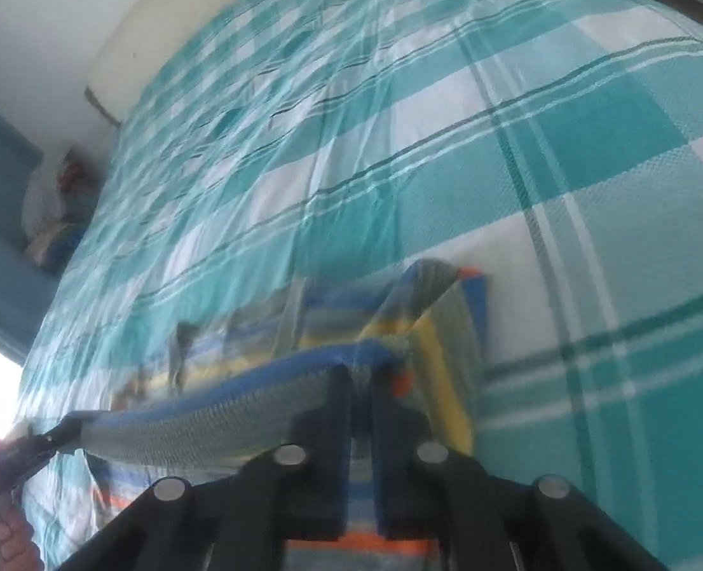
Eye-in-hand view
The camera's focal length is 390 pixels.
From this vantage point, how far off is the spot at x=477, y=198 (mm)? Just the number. 204
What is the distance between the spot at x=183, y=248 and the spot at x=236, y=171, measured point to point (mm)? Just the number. 119
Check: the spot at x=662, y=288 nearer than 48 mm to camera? no
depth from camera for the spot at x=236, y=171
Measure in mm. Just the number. 471
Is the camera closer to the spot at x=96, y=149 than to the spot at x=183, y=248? no
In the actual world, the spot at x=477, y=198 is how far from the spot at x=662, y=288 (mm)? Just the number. 112
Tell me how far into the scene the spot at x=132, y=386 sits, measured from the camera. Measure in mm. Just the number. 372
